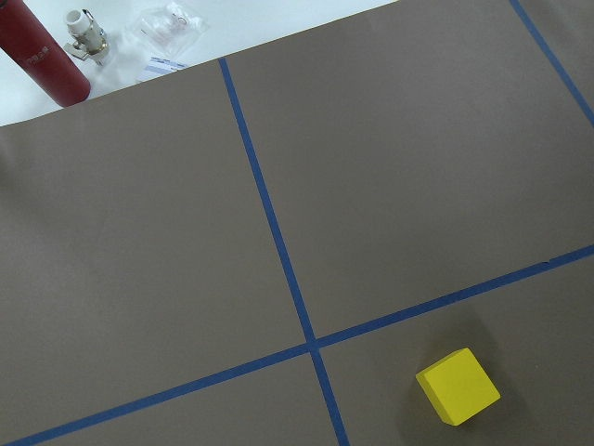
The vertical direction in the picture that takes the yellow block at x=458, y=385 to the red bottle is up.
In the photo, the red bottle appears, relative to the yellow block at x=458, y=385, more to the left.
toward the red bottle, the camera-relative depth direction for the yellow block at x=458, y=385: farther
